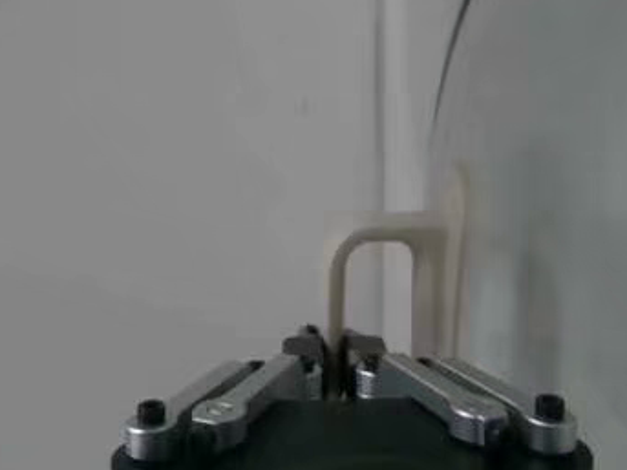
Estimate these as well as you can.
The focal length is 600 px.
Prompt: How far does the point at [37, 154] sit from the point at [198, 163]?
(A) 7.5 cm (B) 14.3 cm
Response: B

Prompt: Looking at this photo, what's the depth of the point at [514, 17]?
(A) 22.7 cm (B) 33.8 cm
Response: A

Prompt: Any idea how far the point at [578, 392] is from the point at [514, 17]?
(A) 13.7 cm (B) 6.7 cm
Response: A

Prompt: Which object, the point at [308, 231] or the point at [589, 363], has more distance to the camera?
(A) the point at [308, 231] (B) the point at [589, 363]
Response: A

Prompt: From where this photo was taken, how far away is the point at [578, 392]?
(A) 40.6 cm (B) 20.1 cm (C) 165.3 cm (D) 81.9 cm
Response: B

